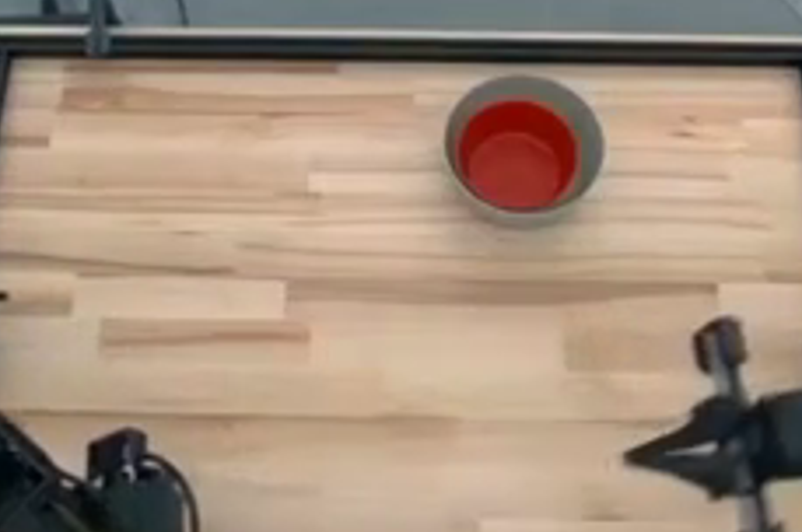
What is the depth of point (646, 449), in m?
0.791
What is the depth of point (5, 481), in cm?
79.5
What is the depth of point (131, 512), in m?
0.837
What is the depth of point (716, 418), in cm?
78.8
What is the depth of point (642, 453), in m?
0.793
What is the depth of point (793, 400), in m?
0.741
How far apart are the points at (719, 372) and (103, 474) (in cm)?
49.2
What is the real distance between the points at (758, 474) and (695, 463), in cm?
4.4
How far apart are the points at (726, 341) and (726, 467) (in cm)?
8.9
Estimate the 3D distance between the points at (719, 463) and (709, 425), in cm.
2.7
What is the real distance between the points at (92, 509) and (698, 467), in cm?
44.6
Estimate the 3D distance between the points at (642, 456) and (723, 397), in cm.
7.1
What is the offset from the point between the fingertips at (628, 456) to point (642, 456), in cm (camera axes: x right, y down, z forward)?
0.9, -0.1, -0.6
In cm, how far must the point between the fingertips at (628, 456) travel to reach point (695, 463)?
4.6
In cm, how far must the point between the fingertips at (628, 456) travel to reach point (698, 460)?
4.8
